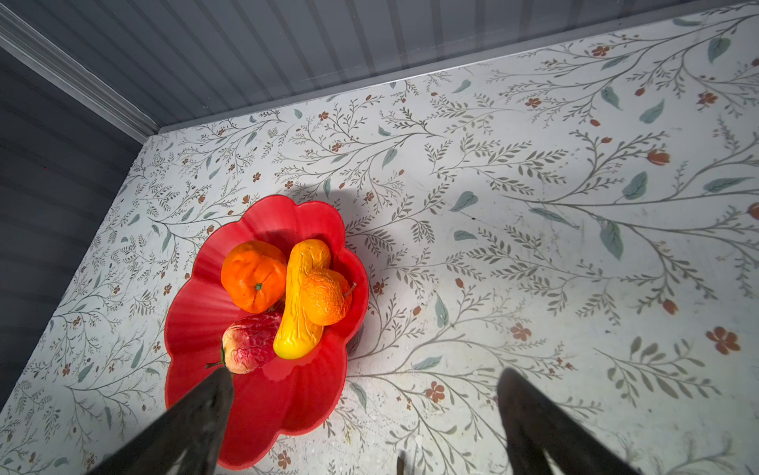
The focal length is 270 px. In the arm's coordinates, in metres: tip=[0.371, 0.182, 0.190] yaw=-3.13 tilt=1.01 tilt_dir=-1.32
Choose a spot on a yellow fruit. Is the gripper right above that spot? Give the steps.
Yellow fruit: at (325, 291)
Going straight down, the gripper lands at: (431, 384)
Error right in the picture: about -0.079 m
Error up in the picture: about 0.072 m
Picture right, in the arm's axes = (cos(yaw), sin(yaw)) = (cos(-3.13), sin(-3.13)) = (-1.000, -0.012)
Picture up, in the arm's axes = (-sin(yaw), cos(yaw)) = (0.012, -1.000)
Move = error right * picture right + error up * picture up = -0.079 * (-1.000, -0.012) + 0.072 * (0.012, -1.000) = (0.080, -0.071) m
Goal = tip + move = (0.371, 0.182) + (0.080, -0.071) = (0.451, 0.111) m
Length of the move = sqrt(0.080^2 + (-0.071)^2) = 0.107 m
Lined up (within 0.02 m)? 0.107 >= 0.02, so no
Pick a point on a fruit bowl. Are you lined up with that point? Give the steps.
Fruit bowl: at (288, 394)
Going straight down, the gripper lands at: (431, 384)
Error right in the picture: about -0.139 m
Error up in the picture: about -0.007 m
Picture right, in the arm's axes = (cos(yaw), sin(yaw)) = (cos(-3.13), sin(-3.13)) = (-1.000, -0.012)
Picture up, in the arm's axes = (-sin(yaw), cos(yaw)) = (0.012, -1.000)
Move = error right * picture right + error up * picture up = -0.139 * (-1.000, -0.012) + (-0.007) * (0.012, -1.000) = (0.139, 0.009) m
Goal = tip + move = (0.371, 0.182) + (0.139, 0.009) = (0.510, 0.191) m
Length of the move = sqrt(0.139^2 + 0.009^2) = 0.139 m
Lined up (within 0.02 m)? 0.139 >= 0.02, so no
